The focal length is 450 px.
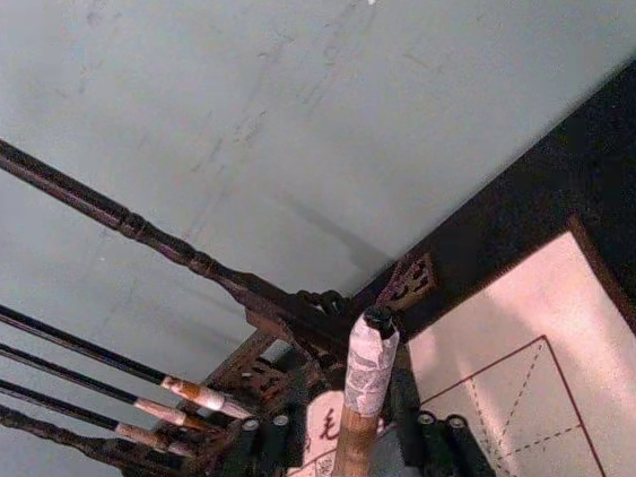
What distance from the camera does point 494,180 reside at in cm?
34.2

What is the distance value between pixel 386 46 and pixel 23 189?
0.312 meters

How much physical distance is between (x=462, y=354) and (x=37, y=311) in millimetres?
435

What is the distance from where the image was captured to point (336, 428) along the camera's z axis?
34.0cm

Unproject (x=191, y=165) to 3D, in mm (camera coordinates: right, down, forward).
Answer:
(-99, -57, 352)

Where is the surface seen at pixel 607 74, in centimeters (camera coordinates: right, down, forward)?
(19.5, -11.1, 29.3)

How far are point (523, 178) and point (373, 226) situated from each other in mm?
126

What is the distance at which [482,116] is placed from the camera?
1.039ft

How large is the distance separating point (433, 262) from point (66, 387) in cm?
49.5

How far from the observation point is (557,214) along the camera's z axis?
0.270 m

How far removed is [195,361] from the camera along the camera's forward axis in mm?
522

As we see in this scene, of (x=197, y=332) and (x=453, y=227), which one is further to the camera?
(x=197, y=332)

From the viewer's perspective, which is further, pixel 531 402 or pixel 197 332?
pixel 197 332

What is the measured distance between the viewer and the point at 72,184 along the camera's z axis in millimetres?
222

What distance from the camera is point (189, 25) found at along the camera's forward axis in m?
0.285

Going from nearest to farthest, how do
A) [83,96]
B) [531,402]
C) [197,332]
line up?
[531,402], [83,96], [197,332]

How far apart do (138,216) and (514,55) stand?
0.254m

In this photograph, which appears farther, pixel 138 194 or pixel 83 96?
pixel 138 194

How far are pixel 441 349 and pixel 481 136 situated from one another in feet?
0.519

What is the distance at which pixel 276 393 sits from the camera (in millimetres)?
325

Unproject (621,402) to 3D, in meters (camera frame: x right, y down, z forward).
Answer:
(0.131, 0.071, 0.186)

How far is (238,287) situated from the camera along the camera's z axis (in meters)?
0.254

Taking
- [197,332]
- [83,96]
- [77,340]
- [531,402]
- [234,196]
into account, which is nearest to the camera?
[531,402]
